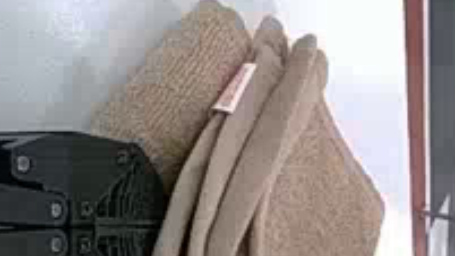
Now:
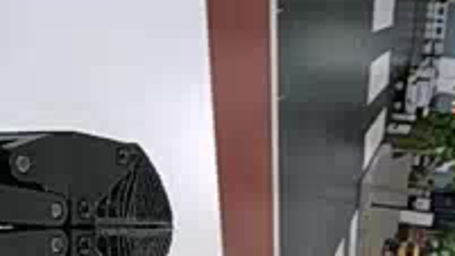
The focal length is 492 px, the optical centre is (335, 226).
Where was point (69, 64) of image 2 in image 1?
out of view
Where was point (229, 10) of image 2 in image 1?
out of view
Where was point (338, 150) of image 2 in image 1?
out of view
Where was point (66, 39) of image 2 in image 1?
out of view
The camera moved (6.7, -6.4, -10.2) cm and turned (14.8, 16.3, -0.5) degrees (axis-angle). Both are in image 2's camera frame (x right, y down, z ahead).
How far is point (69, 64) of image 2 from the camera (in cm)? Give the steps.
Same point in image 1: out of view, so can't triangulate
Depth ~ 31.6 cm
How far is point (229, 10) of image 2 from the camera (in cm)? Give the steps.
Same point in image 1: out of view, so can't triangulate
Depth ~ 238.4 cm
